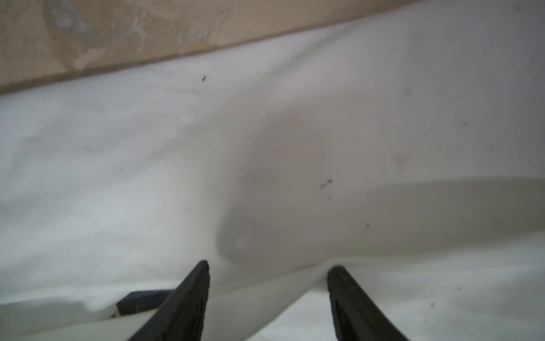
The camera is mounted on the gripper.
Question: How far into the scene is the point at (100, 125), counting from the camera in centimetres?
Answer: 9.5

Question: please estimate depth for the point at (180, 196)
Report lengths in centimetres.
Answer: 10.3

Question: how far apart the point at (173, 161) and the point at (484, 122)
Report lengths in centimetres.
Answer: 16.2

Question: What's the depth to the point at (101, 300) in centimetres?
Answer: 11.6

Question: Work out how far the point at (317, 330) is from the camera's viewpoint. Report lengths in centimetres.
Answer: 11.3

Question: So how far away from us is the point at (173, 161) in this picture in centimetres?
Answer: 10.1

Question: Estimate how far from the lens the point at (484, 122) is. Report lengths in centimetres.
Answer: 9.8

